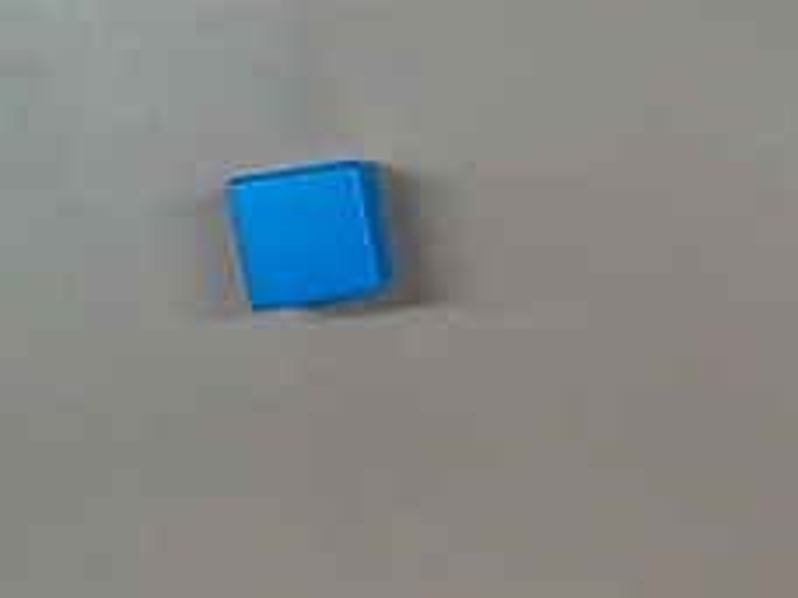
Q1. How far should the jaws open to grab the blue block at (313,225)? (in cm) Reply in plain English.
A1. Side to side, the width of the blue block at (313,225) is about 5.4cm.

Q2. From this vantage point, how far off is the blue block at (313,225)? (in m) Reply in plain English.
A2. Along the camera's viewing axis, the blue block at (313,225) is 0.499m out.

